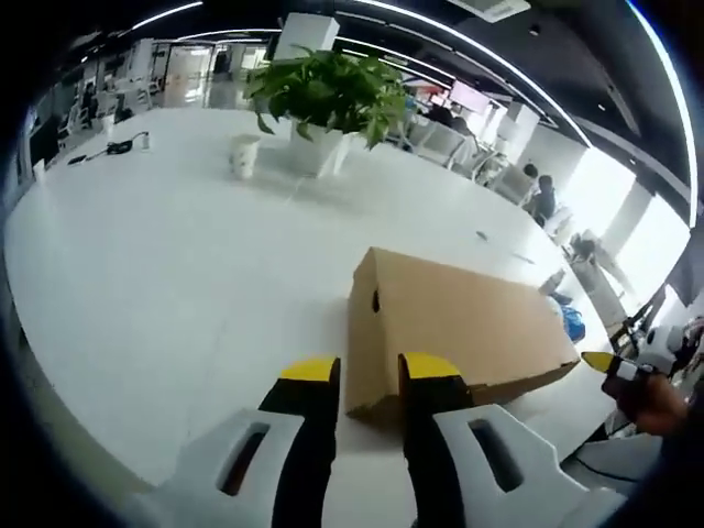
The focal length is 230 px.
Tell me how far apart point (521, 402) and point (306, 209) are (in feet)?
1.636

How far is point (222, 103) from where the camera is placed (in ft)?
11.316

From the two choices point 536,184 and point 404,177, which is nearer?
point 404,177

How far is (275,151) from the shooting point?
575 mm

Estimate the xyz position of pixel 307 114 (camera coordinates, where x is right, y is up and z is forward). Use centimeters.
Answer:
(-10.6, 27.5, 38.7)

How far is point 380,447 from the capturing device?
172 millimetres

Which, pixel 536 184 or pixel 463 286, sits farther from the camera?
pixel 536 184

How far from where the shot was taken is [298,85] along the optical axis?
13.27 inches

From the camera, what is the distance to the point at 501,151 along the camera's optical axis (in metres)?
3.379

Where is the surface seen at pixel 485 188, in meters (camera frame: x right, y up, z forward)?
(0.660, 0.361, 1.087)

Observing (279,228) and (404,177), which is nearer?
(279,228)

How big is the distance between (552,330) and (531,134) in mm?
7115

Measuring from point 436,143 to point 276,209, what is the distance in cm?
210.6

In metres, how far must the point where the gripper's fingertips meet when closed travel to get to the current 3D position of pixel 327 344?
0.134

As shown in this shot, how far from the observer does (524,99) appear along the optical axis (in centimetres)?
387.3

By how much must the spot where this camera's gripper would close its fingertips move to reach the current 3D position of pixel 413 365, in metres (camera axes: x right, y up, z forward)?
(0.025, 0.002, -0.030)

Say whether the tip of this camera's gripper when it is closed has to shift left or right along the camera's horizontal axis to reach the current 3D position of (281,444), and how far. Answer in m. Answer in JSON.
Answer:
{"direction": "left", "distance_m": 0.020}

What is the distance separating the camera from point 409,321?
0.172 m

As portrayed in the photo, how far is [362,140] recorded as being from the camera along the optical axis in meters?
0.926

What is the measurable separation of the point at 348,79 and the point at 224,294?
407 mm

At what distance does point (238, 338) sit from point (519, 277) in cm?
61.8

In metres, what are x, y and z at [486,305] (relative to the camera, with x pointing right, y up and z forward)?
(0.129, -0.051, 0.213)

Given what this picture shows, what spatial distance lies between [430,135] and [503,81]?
14.644ft

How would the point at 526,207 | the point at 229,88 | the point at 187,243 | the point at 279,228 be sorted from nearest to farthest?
the point at 187,243 < the point at 279,228 < the point at 526,207 < the point at 229,88

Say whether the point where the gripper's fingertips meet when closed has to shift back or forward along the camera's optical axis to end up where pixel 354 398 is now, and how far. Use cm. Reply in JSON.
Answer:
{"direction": "forward", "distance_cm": 5.6}

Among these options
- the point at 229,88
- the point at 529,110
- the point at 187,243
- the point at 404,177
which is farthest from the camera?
the point at 529,110

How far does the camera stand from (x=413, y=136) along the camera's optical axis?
2384mm
